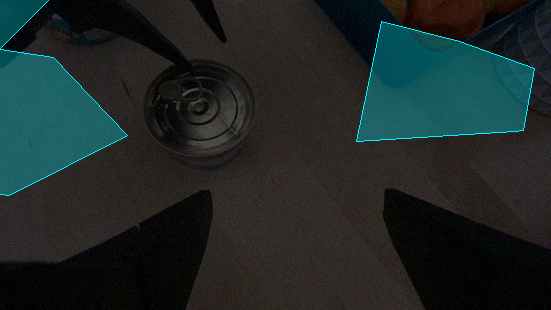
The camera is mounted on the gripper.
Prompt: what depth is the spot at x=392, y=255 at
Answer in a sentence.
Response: I'd estimate 0.237 meters.

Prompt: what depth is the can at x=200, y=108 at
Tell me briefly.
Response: 0.213 meters from the camera.

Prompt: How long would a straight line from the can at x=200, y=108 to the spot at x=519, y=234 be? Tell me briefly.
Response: Roughly 0.310 meters.

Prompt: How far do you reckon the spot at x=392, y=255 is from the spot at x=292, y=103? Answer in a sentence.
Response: It's about 0.166 meters.

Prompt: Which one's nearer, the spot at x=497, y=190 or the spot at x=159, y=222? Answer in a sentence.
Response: The spot at x=159, y=222 sits closer.

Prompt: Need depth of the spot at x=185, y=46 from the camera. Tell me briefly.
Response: Approximately 0.288 meters.

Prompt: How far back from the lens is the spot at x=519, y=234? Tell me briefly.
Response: Looks like 0.258 meters.

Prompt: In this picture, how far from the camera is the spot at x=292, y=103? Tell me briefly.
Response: Maybe 0.279 meters.

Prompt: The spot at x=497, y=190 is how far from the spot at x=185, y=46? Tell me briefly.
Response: Best guess: 0.346 meters.

